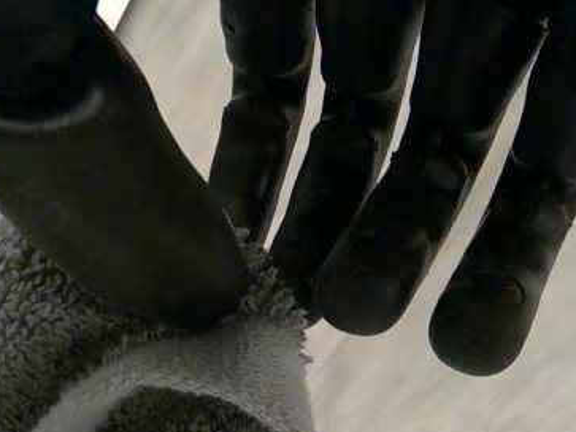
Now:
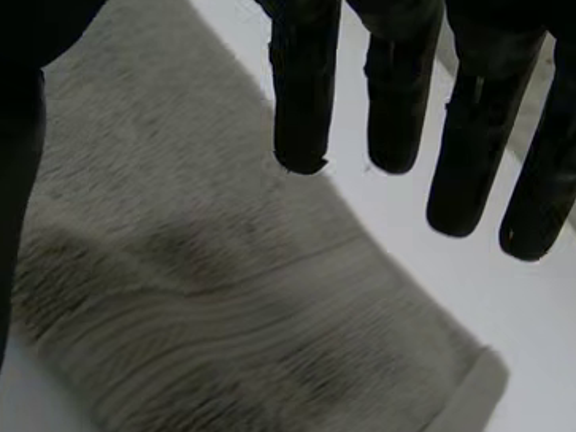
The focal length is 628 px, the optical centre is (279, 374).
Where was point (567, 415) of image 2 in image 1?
out of view
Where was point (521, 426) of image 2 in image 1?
out of view
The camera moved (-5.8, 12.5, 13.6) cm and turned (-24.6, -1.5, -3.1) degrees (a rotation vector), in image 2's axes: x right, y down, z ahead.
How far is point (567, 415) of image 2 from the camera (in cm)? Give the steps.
Same point in image 1: out of view, so can't triangulate
Estimated depth ≈ 39.5 cm
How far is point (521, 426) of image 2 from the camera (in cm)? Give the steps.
Same point in image 1: out of view, so can't triangulate
Estimated depth ≈ 35.1 cm
